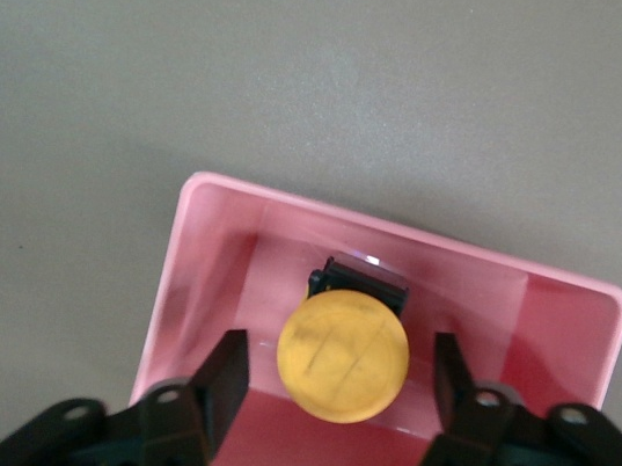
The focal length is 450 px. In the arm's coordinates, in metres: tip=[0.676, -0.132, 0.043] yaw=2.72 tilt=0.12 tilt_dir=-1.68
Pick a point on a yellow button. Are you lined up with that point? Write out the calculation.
Yellow button: at (343, 348)
Going straight down, the gripper lands at: (344, 354)
Offset right in the picture ≈ 0.004 m
Offset up in the picture ≈ 0.015 m
Picture right, in the arm's axes = (cos(yaw), sin(yaw)) = (cos(2.72), sin(2.72)) = (-0.912, 0.409)
Picture up, in the arm's axes = (-sin(yaw), cos(yaw)) = (-0.409, -0.912)
Move = offset right × picture right + offset up × picture up = 0.004 × (-0.912, 0.409) + 0.015 × (-0.409, -0.912) = (-0.010, -0.012) m
New position = tip + move = (0.676, -0.132) + (-0.010, -0.012) = (0.666, -0.144) m
Length of the move = √((-0.010)² + (-0.012)²) = 0.016 m
Lined up (within 0.02 m)? 0.016 < 0.02, so yes
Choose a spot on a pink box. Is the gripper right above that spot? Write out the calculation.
Pink box: at (539, 328)
Going straight down, the gripper lands at: (344, 354)
Offset right in the picture ≈ 0.080 m
Offset up in the picture ≈ 0.001 m
Picture right, in the arm's axes = (cos(yaw), sin(yaw)) = (cos(2.72), sin(2.72)) = (-0.912, 0.409)
Picture up, in the arm's axes = (-sin(yaw), cos(yaw)) = (-0.409, -0.912)
Move = offset right × picture right + offset up × picture up = 0.080 × (-0.912, 0.409) + 0.001 × (-0.409, -0.912) = (-0.073, 0.032) m
New position = tip + move = (0.676, -0.132) + (-0.073, 0.032) = (0.603, -0.100) m
Length of the move = √((-0.073)² + 0.032²) = 0.080 m
Lined up (within 0.02 m)? 0.080 ≥ 0.02, so no
